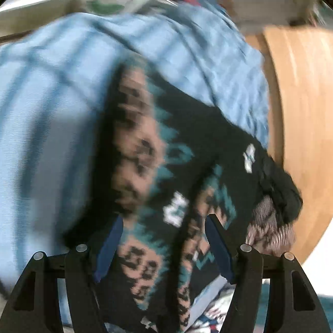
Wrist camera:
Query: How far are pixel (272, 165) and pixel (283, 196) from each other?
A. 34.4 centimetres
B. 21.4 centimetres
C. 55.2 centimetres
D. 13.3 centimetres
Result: D. 13.3 centimetres
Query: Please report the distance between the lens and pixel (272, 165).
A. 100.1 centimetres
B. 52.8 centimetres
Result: B. 52.8 centimetres
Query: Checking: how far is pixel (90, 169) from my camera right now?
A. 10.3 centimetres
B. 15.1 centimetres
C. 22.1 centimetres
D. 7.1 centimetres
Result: B. 15.1 centimetres
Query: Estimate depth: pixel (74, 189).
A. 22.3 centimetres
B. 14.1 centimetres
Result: B. 14.1 centimetres
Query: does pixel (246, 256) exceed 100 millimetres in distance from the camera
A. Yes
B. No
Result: B. No
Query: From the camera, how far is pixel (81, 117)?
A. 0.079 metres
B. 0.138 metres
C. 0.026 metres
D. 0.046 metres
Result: B. 0.138 metres
